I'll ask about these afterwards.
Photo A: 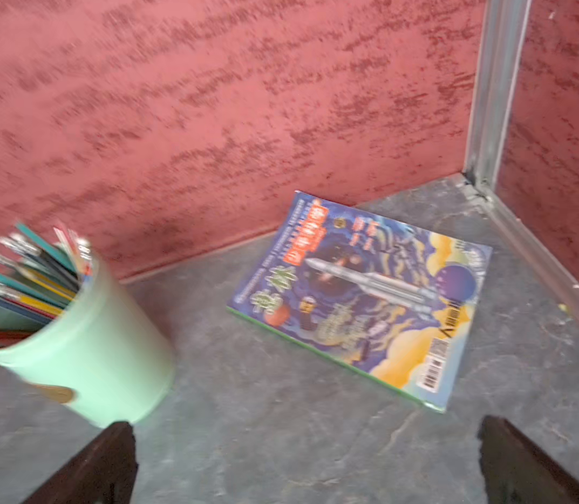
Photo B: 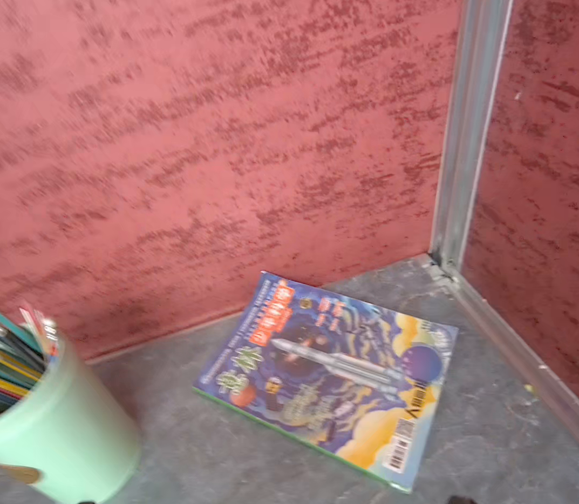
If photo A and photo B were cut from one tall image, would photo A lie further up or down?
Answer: down
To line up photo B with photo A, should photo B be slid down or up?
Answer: up
